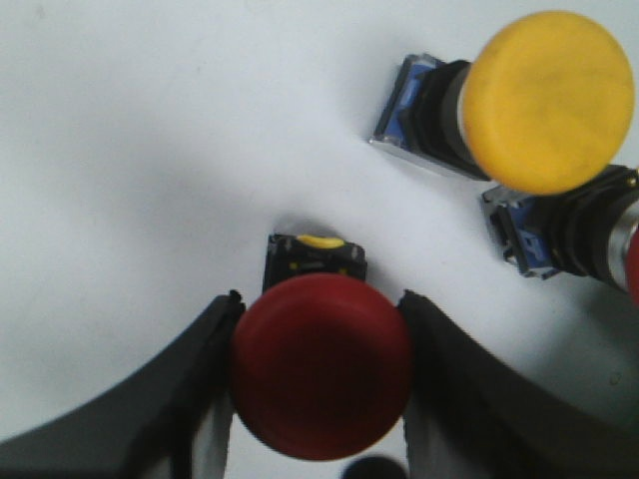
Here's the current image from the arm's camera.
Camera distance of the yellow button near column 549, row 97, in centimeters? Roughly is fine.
~10 centimeters
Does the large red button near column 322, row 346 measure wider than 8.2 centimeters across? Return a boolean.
false
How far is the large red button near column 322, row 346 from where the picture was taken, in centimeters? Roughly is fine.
~10 centimeters
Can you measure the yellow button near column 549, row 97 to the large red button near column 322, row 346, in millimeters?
~70 millimeters
